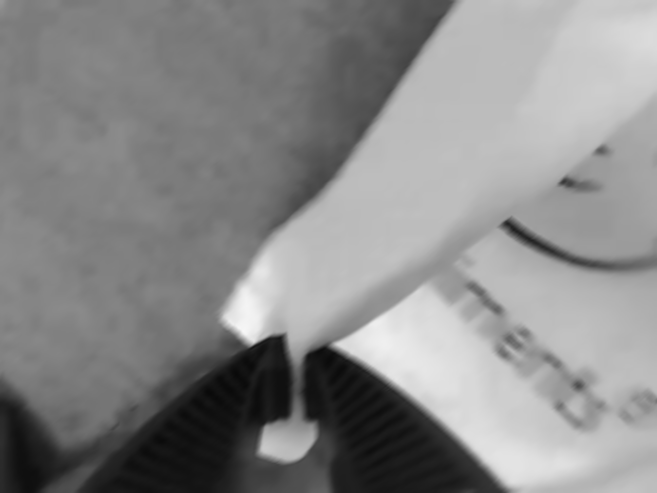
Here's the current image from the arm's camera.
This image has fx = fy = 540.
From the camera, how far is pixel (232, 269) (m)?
Estimated at 0.242 meters.
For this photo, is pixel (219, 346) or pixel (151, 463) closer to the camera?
Should be pixel (151, 463).
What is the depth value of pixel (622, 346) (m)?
Looks like 0.178 meters.
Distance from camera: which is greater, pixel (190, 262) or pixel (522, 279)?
It's pixel (190, 262).
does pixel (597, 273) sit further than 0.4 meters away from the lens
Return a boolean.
False
